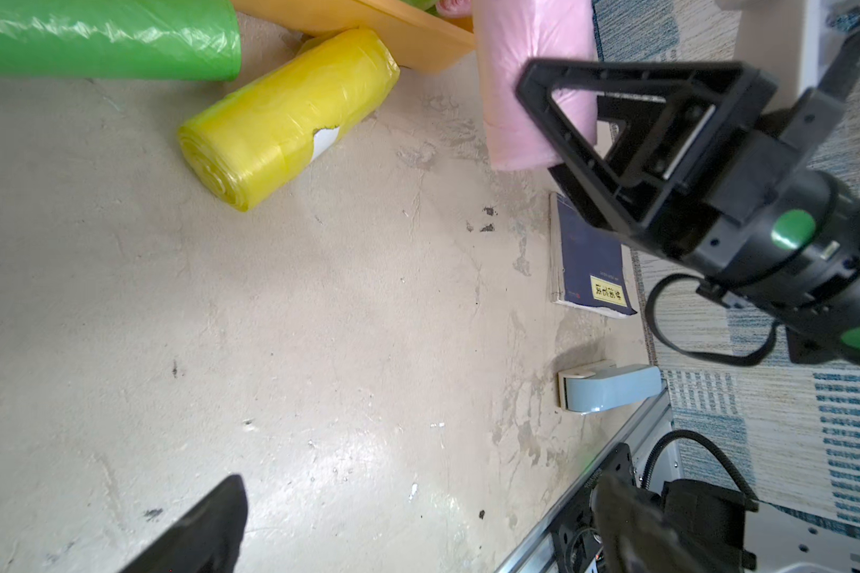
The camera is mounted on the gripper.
Q1. Counting objects from the left edge of the photo, would the yellow roll at [250, 143] be counted before the green plastic roll at [9, 25]?
A1. No.

Q2. If the photo were cut vertically halfway between the green plastic roll at [9, 25] and the yellow roll at [250, 143], would the green plastic roll at [9, 25] be on the right or left piece?
A2. Left.

Q3. If the photo were flipped upside down, which of the green plastic roll at [9, 25] or the yellow roll at [250, 143] would end up nearer the top edge?
A3. The yellow roll.

